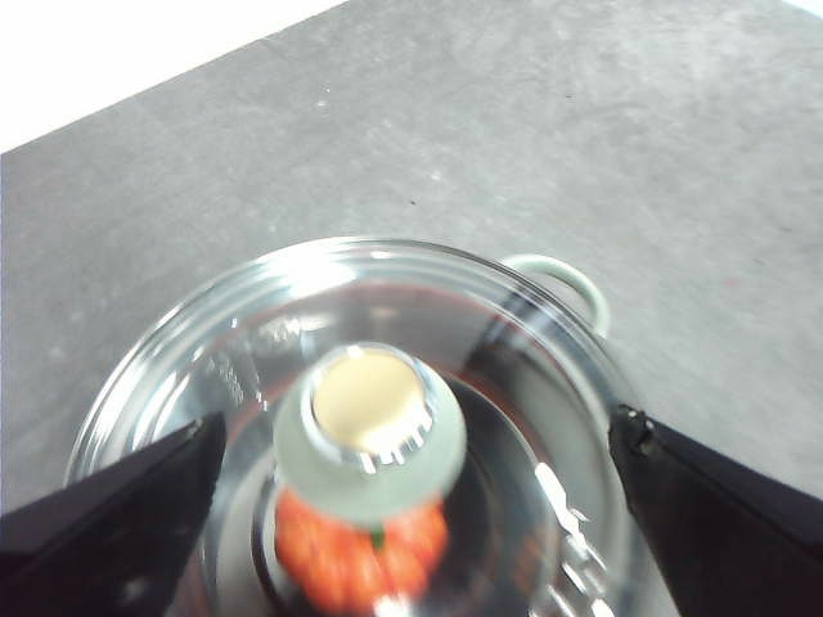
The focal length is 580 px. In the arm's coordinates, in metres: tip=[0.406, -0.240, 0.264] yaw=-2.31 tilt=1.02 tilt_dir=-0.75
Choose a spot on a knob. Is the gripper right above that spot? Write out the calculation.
Knob: at (369, 432)
Going straight down, the gripper lands at: (417, 593)
Offset right in the image: about -0.016 m
Offset up in the image: about 0.028 m
Image right, in the arm's axes = (cos(yaw), sin(yaw)) = (cos(-2.31), sin(-2.31)) = (-0.674, -0.739)
Image up, in the arm's axes = (-sin(yaw), cos(yaw)) = (0.739, -0.674)
Move = offset right * image right + offset up * image up = -0.016 * (-0.674, -0.739) + 0.028 * (0.739, -0.674) = (0.031, -0.007) m
Goal = tip + move = (0.406, -0.240) + (0.031, -0.007) = (0.437, -0.247) m
Length of the move = sqrt(0.031^2 + (-0.007)^2) = 0.032 m
Lined up (within 0.02 m)? 0.032 >= 0.02, so no
